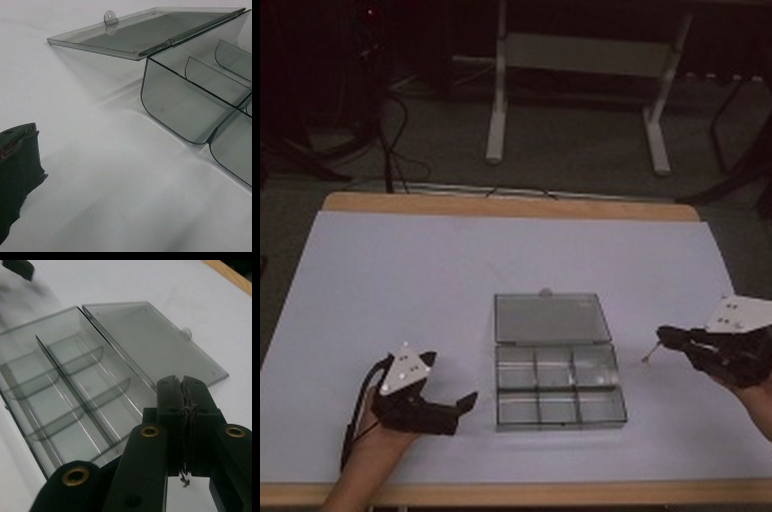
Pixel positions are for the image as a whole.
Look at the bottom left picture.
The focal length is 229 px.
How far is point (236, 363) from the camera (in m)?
0.338
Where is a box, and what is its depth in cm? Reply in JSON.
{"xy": [64, 397], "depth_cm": 26.7}
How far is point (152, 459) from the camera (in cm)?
6.0
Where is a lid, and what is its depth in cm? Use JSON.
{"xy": [155, 343], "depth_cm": 33.7}
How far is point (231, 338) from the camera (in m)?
0.367
